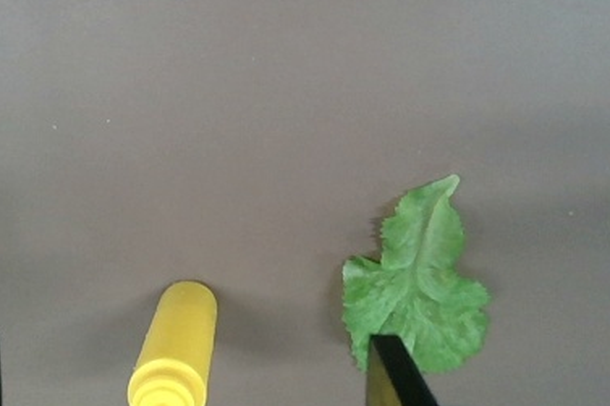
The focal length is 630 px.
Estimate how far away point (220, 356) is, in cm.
51.5
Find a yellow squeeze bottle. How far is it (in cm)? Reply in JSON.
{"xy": [167, 392], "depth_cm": 36.1}
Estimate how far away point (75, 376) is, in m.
0.522
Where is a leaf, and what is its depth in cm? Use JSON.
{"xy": [411, 295], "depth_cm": 48.7}
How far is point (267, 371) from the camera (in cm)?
51.4
